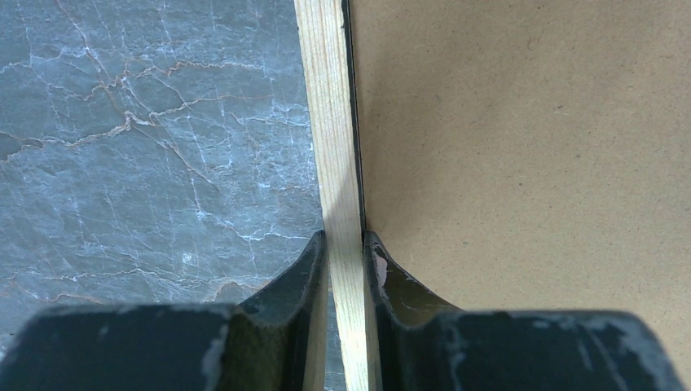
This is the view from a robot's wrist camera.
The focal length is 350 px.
Q: Which one is more distant from the lens: the point at (638,155) or the point at (90,192)?
A: My answer is the point at (90,192).
Q: Which one is more distant from the lens: the point at (473,53) or the point at (156,186)?
A: My answer is the point at (156,186).
Q: What is the direct line distance between the point at (638,155) and the point at (474,296)?
A: Just about 3.5 inches.
Q: Are the camera and the point at (30,32) separated by more than 3 inches? Reply YES or NO.
A: YES
Q: Give me the depth of the point at (519,252).
A: Estimated at 6.1 inches.
Q: From where this photo was taken, how far away is the point at (474,296)?
A: 6.7 inches, roughly.
